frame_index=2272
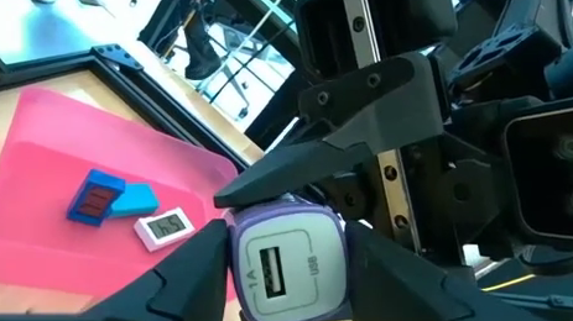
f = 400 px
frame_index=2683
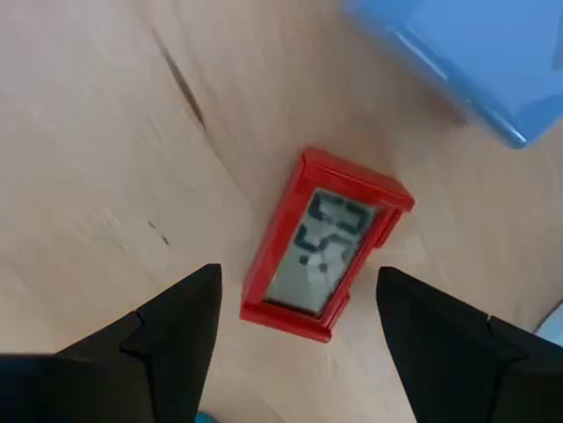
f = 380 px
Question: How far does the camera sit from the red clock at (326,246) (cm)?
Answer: about 12.6 cm

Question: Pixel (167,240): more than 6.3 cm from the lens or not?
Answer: yes

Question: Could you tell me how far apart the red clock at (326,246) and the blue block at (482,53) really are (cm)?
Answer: about 6.8 cm

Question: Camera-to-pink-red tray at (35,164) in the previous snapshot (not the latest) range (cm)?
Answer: about 39.0 cm

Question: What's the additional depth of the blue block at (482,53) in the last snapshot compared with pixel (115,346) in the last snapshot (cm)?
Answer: about 3.0 cm

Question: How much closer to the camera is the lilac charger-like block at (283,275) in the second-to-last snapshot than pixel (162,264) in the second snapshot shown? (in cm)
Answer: 4.5 cm

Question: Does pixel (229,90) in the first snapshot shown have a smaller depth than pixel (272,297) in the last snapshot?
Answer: no

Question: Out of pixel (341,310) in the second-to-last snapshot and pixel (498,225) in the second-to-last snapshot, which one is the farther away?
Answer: pixel (498,225) in the second-to-last snapshot

